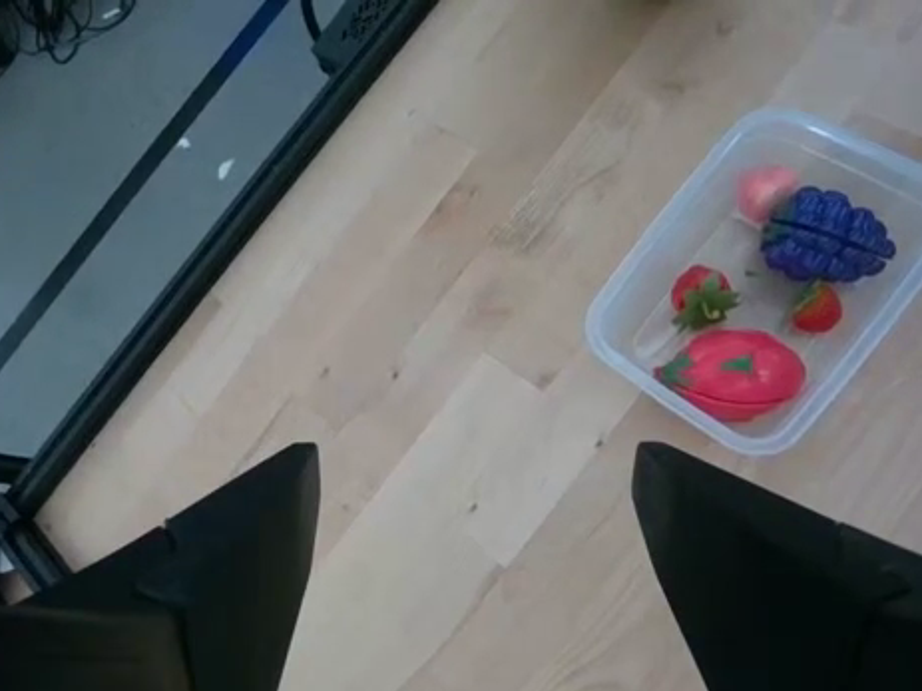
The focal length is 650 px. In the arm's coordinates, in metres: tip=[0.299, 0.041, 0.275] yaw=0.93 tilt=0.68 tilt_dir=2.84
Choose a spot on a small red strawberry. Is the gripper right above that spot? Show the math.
Small red strawberry: pixel (819, 307)
Spot straight below the gripper: (570, 529)
Gap right in the image: about 0.140 m
Gap up in the image: about 0.113 m
Image right, in the arm's axes = (cos(yaw), sin(yaw)) = (cos(0.93), sin(0.93)) = (0.598, 0.802)
Image up, in the arm's axes = (-sin(yaw), cos(yaw)) = (-0.802, 0.598)
Move = gap right * image right + gap up * image up = 0.140 * (0.598, 0.802) + 0.113 * (-0.802, 0.598) = (-0.007, 0.180) m
Target = tip + move = (0.299, 0.041) + (-0.007, 0.180) = (0.292, 0.221) m
Distance to move = sqrt((-0.007)^2 + 0.180^2) = 0.180 m
Lined up (within 0.02 m)? 0.180 >= 0.02, so no
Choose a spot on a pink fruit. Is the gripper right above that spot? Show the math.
Pink fruit: pixel (765, 182)
Spot straight below the gripper: (570, 529)
Gap right in the image: about 0.123 m
Gap up in the image: about 0.189 m
Image right, in the arm's axes = (cos(yaw), sin(yaw)) = (cos(0.93), sin(0.93)) = (0.598, 0.802)
Image up, in the arm's axes = (-sin(yaw), cos(yaw)) = (-0.802, 0.598)
Move = gap right * image right + gap up * image up = 0.123 * (0.598, 0.802) + 0.189 * (-0.802, 0.598) = (-0.078, 0.212) m
Target = tip + move = (0.299, 0.041) + (-0.078, 0.212) = (0.221, 0.253) m
Distance to move = sqrt((-0.078)^2 + 0.212^2) = 0.226 m
Lined up (within 0.02 m)? 0.226 >= 0.02, so no
